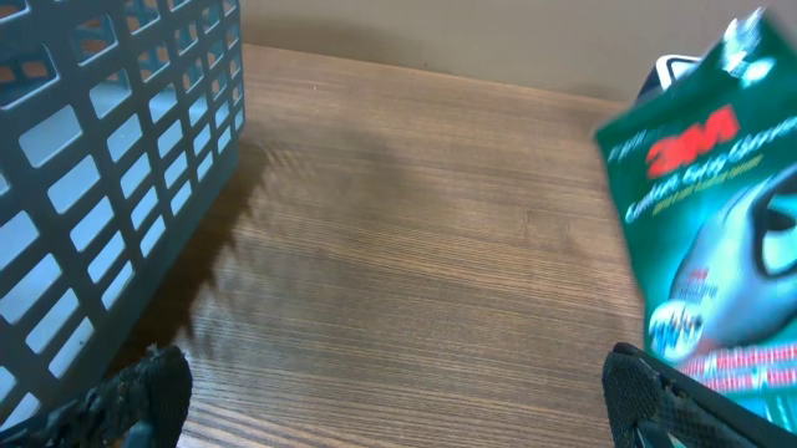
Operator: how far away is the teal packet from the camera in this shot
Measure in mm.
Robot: 215 mm
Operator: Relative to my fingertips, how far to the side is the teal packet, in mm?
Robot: Right by 166 mm
